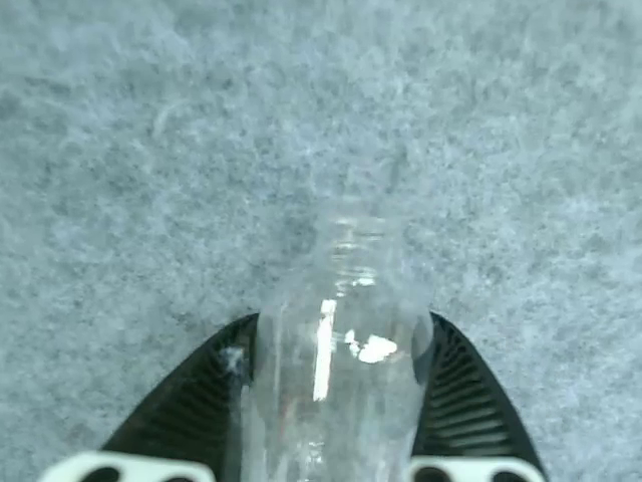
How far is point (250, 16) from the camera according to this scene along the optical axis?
9.8cm

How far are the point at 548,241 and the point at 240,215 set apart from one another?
80 mm

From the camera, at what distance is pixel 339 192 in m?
0.112

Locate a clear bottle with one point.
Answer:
(336, 373)

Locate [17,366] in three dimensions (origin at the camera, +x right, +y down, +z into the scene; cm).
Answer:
(-9.0, 3.5, 12.9)

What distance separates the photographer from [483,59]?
0.102 metres

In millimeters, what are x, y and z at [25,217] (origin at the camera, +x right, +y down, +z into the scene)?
(-77, -6, 113)

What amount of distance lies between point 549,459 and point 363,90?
0.127 metres

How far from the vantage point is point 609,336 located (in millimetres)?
129

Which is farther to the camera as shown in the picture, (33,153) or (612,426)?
(612,426)

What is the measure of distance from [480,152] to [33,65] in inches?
4.11

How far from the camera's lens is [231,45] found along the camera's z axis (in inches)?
3.93

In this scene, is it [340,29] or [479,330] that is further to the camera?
[479,330]

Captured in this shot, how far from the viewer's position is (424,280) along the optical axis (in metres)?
0.121

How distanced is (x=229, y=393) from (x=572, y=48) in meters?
0.108

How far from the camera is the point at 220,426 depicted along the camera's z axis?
0.089m

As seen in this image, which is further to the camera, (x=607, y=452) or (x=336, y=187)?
(x=607, y=452)

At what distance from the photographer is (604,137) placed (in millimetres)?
109
